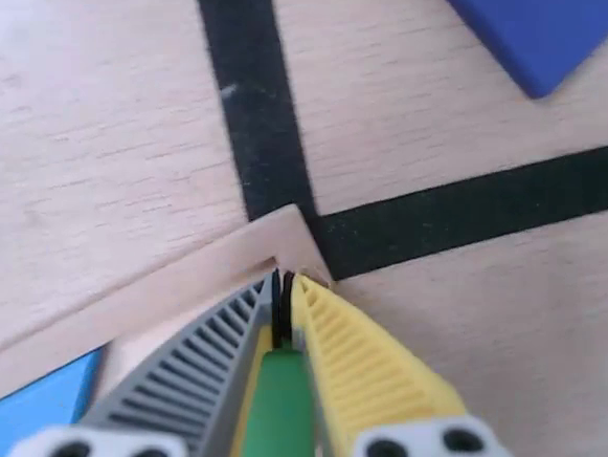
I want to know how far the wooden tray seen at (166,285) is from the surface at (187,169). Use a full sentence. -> The distance separating the wooden tray seen at (166,285) and the surface at (187,169) is roughly 0.032 m.
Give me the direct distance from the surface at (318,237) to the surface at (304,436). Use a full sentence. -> The Euclidean distance from the surface at (318,237) to the surface at (304,436) measures 0.052 m.
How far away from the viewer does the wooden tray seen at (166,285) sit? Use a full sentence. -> From where the picture was taken, the wooden tray seen at (166,285) is about 0.130 m away.
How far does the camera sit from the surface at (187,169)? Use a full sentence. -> From where the picture was taken, the surface at (187,169) is about 0.126 m away.
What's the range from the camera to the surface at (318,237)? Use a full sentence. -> The distance between the camera and the surface at (318,237) comes out to 0.131 m.
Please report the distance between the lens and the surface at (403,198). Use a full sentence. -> In this image, the depth of the surface at (403,198) is roughly 0.132 m.
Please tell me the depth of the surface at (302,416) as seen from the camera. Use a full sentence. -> The image puts the surface at (302,416) at a depth of 0.126 m.
